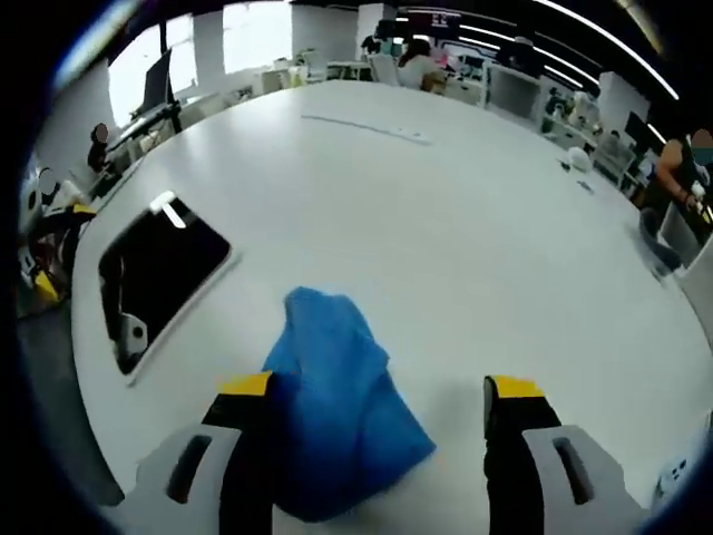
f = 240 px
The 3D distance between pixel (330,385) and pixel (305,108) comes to 59.7 cm.
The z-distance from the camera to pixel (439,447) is 10.4 cm.
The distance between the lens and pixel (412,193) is 24.0 cm.
